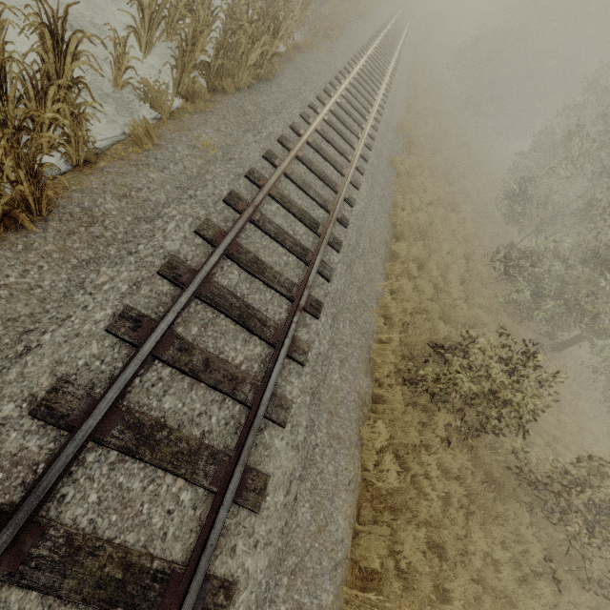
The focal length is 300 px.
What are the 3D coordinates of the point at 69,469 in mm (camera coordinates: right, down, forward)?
(-2082, 1451, 2691)

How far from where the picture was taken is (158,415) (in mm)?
3342

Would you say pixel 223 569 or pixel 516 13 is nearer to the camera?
pixel 223 569

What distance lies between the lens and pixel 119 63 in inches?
221

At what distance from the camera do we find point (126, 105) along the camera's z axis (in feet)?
20.4

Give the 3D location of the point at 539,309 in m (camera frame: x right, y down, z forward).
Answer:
(7.62, 0.14, 9.90)

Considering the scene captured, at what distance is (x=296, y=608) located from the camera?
11.2 feet

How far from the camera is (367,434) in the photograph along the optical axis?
16.8ft

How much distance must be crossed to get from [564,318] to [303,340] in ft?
43.7

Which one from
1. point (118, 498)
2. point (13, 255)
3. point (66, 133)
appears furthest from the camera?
point (66, 133)

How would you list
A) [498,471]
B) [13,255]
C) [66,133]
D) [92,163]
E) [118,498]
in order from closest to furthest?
[118,498], [13,255], [66,133], [92,163], [498,471]

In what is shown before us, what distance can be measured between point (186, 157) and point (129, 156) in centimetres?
93

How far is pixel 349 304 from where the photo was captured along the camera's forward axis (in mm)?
6410

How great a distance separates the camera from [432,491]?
5.64 m

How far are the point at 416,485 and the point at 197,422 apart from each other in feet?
14.4

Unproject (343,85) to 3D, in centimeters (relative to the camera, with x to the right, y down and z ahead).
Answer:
(144, -819, 1138)

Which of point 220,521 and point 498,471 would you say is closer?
point 220,521

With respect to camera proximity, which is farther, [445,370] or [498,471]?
[498,471]

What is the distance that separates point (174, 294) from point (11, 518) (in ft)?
8.33

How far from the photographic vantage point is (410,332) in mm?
7562

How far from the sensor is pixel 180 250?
4.42 meters

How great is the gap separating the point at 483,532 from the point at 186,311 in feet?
23.5
